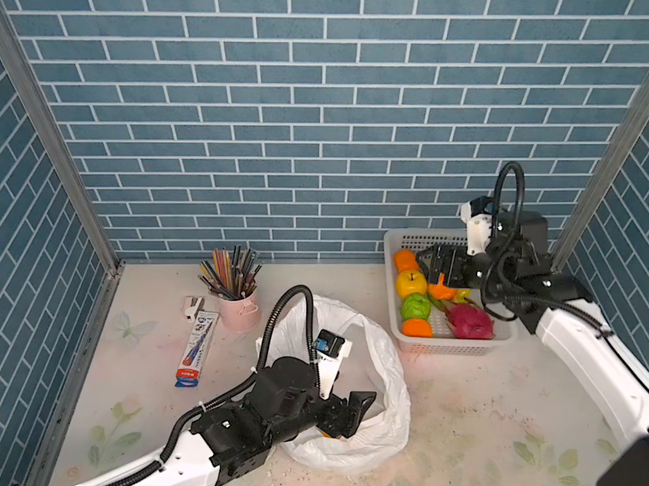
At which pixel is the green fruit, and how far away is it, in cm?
(416, 305), 106.1 cm
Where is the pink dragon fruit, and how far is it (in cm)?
(467, 321), 102.2 cm
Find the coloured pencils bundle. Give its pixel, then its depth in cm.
(222, 272), 103.0 cm
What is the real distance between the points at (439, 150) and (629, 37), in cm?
37.5
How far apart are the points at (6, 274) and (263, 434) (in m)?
0.609
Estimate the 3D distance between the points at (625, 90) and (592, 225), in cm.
32.0
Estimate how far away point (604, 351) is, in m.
0.521
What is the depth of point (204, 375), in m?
1.017
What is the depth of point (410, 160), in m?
1.041
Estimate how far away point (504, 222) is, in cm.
62.9
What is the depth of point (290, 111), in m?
0.950
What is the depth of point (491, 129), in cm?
98.2
